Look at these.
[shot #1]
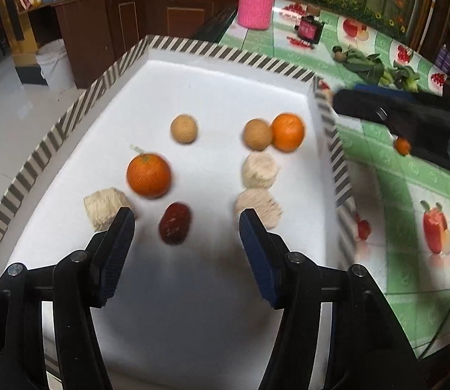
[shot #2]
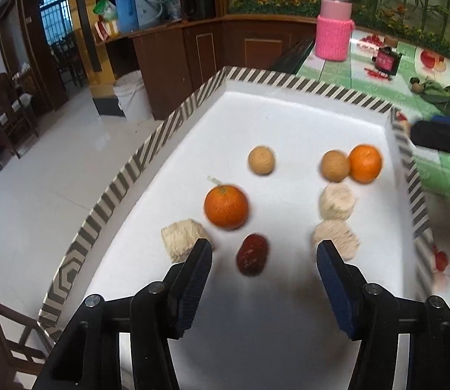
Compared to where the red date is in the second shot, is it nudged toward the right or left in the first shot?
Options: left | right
left
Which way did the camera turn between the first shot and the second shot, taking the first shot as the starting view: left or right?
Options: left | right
left
